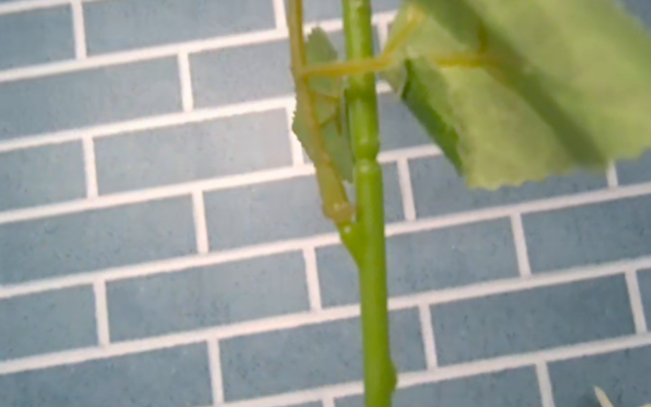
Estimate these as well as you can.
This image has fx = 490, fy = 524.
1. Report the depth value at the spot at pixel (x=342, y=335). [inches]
About 11.9 in.
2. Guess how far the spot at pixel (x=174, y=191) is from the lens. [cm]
It's roughly 31.6 cm from the lens.
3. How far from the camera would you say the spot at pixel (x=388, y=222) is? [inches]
The camera is 12.0 in from the spot at pixel (x=388, y=222).
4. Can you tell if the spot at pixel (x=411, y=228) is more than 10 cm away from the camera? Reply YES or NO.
YES
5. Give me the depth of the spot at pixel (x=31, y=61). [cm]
I'd say 33.1 cm.
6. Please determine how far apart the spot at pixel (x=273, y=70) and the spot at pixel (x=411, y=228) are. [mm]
I'd say 131 mm.
